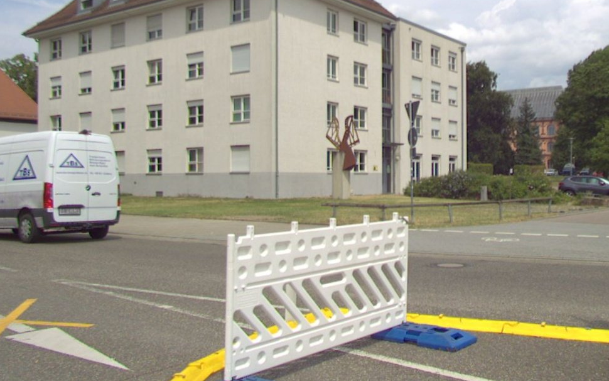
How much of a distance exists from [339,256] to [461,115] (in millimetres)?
40508

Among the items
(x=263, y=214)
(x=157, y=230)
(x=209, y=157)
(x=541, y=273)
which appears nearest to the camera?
(x=541, y=273)

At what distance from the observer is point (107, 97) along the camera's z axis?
140 ft

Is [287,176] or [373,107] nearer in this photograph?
[287,176]

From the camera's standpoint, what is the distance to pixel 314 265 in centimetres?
1090

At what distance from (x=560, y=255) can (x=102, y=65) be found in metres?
37.7

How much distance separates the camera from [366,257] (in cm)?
1181

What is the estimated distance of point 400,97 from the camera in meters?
43.1

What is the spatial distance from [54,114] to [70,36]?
553cm

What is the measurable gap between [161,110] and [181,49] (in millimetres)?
3902

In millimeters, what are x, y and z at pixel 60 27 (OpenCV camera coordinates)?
(-16618, -10938, 44769)

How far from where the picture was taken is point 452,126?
49.4 meters

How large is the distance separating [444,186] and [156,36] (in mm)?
19870

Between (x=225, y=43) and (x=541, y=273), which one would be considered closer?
(x=541, y=273)

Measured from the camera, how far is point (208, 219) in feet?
74.6

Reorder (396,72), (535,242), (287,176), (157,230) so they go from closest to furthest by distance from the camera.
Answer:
1. (535,242)
2. (157,230)
3. (287,176)
4. (396,72)

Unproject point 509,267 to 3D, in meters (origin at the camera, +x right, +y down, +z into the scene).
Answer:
(3.38, 1.24, 10.09)

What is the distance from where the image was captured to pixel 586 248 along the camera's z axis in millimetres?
12475

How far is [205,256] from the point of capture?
12.5m

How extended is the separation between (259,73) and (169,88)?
24.6 ft

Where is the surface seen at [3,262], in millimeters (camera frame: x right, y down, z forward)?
(-5370, 1246, 11992)

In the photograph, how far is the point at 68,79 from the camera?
45.8m

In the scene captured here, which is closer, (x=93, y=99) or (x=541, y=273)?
(x=541, y=273)
